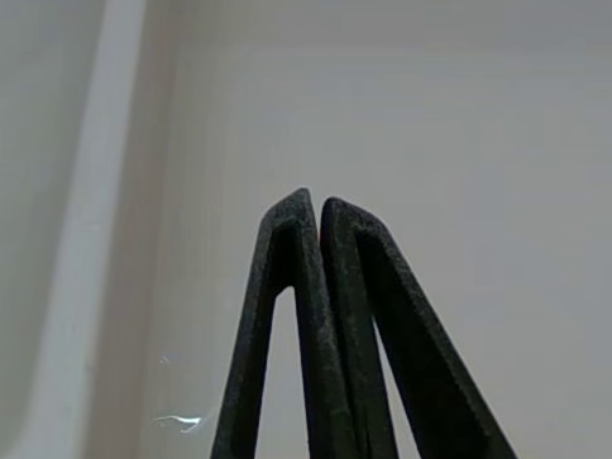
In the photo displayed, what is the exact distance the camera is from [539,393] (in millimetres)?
270

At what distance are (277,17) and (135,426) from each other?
20.0 cm

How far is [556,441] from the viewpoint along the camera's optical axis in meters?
0.261

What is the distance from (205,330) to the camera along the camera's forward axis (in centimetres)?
27.9

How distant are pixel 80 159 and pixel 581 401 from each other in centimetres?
18.0

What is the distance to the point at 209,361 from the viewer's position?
0.272 meters

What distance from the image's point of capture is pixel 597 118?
344mm

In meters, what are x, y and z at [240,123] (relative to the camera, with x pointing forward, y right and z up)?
(0.333, -0.027, 0.043)

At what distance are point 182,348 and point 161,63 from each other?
0.379 ft

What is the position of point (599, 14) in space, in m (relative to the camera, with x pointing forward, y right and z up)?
(0.380, 0.133, 0.097)

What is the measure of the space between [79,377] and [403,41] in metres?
0.221

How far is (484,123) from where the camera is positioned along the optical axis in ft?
1.110

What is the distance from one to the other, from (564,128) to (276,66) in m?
0.122

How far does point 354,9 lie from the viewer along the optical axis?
1.228ft

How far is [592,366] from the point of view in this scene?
0.910ft

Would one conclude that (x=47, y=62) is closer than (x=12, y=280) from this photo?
No

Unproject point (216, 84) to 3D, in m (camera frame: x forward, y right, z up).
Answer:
(0.345, -0.038, 0.061)

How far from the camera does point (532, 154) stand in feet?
1.082

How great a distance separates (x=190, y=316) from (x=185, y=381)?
0.96 inches
